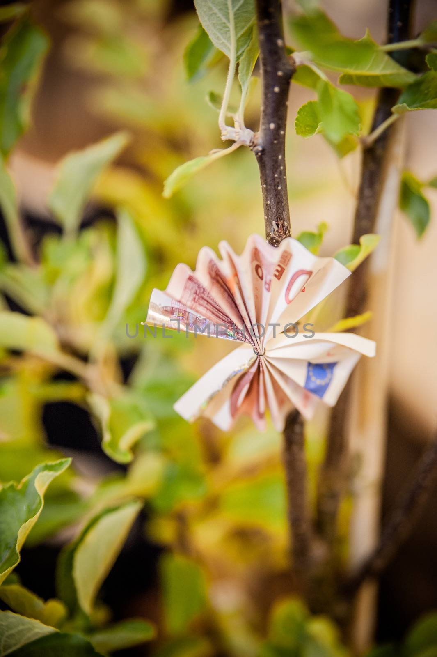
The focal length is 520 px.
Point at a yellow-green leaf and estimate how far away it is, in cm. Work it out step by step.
Position in the image: (346, 52)
Opposite edges: (290, 22), (407, 84)
Apparent size = √((407 - 290)² + (84 - 22)²) = 132 px
True size ≈ 4.1 cm
Distance from the camera = focal length · true size / apparent size = 520 · 4.1 / 132 = 16.2 cm
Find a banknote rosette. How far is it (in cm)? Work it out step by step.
Position in the image: (260, 331)
Opposite edges: (197, 258), (327, 404)
Apparent size = √((327 - 197)² + (404 - 258)²) = 195 px
True size ≈ 6.5 cm
Distance from the camera = focal length · true size / apparent size = 520 · 6.5 / 195 = 17.3 cm
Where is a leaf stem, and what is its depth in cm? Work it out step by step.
Position in the image: (403, 45)
Opposite edges: (379, 49), (430, 44)
Apparent size = √((430 - 379)² + (49 - 44)²) = 51 px
True size ≈ 1.7 cm
Distance from the camera = focal length · true size / apparent size = 520 · 1.7 / 51 = 17.3 cm
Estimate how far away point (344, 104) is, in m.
0.170
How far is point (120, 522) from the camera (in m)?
0.218
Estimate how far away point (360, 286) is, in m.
0.217
